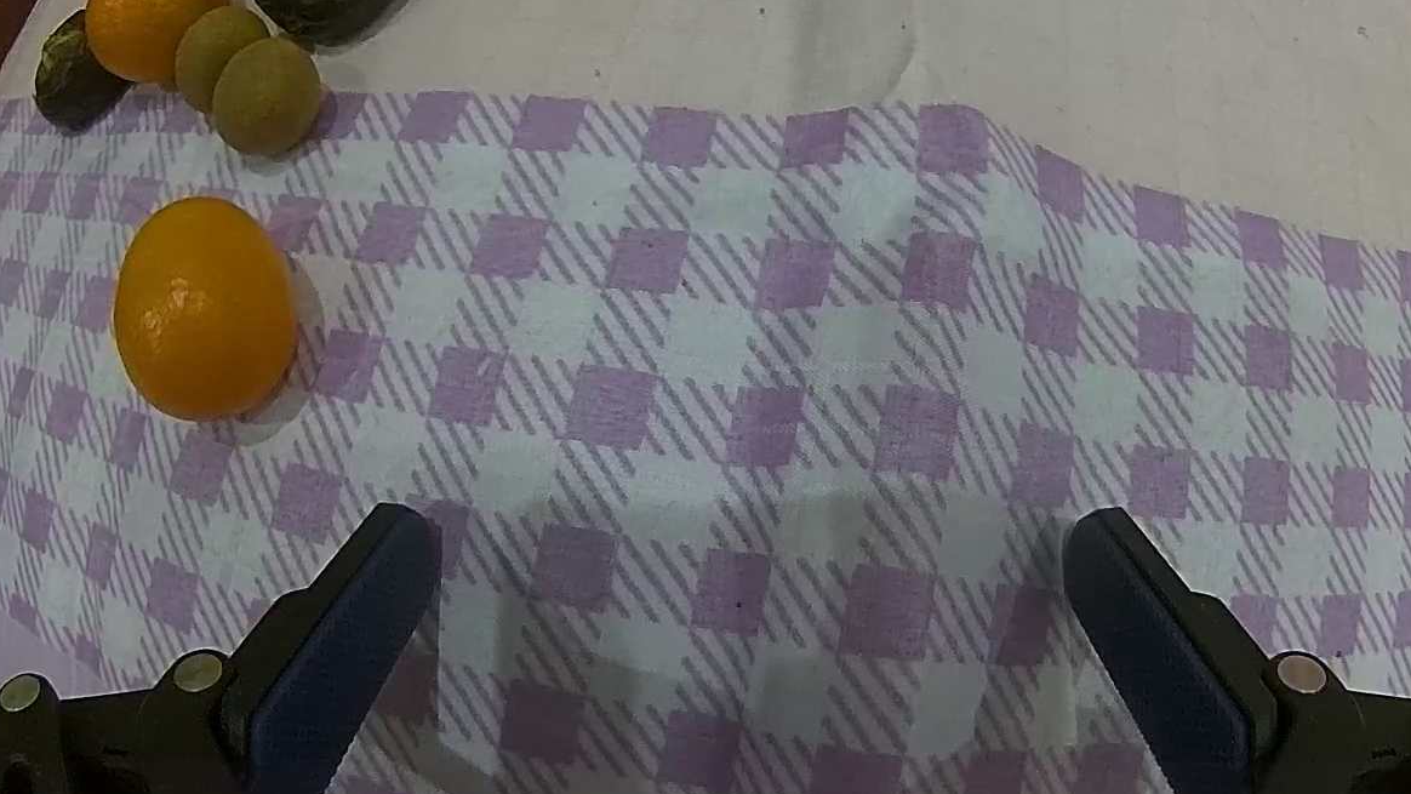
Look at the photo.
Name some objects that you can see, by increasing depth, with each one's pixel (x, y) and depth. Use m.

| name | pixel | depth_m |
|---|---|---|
| orange fruit | [205, 327] | 0.096 |
| small brown round fruit | [269, 95] | 0.123 |
| small brown round fruit | [211, 41] | 0.125 |

